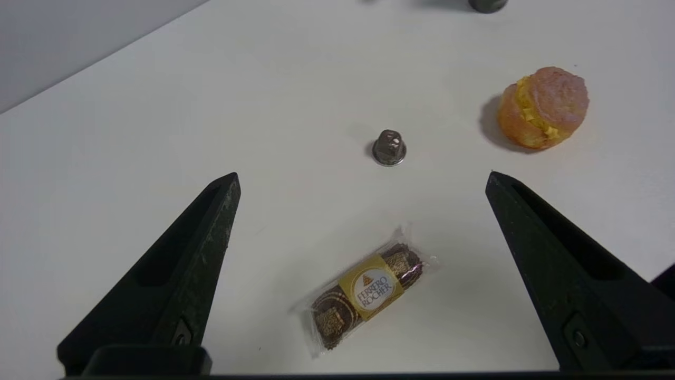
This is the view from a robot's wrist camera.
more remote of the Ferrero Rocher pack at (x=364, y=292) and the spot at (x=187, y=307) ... Ferrero Rocher pack at (x=364, y=292)
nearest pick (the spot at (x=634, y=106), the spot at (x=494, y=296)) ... spot at (x=494, y=296)
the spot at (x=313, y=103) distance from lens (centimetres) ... 39.5
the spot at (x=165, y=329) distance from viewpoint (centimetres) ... 6.7
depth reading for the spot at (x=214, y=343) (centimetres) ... 30.9
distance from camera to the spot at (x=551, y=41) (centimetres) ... 38.6
